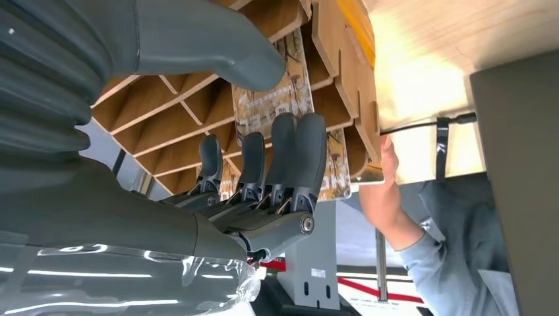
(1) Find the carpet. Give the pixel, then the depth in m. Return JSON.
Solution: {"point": null, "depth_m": null}
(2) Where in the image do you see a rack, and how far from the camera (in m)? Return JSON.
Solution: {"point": [198, 99], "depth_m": 0.190}
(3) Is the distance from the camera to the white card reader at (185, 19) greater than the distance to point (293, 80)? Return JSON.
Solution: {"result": null}
